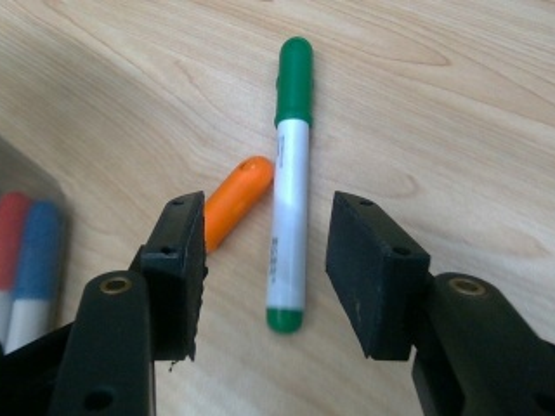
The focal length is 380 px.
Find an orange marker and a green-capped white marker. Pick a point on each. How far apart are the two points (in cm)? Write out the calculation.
Orange marker: at (238, 201), depth: about 16.2 cm
Green-capped white marker: at (290, 186), depth: about 15.8 cm
Offset across the image: about 2.3 cm
Depth offset = 16.2 - 15.8 = 0.4 cm
Distance = sqrt(offset across the image^2 + depth offset^2) = sqrt(2.3^2 + 0.4^2) = 2.3 cm
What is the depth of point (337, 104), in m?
0.180
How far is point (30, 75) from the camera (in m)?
0.229
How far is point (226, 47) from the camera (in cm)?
20.4
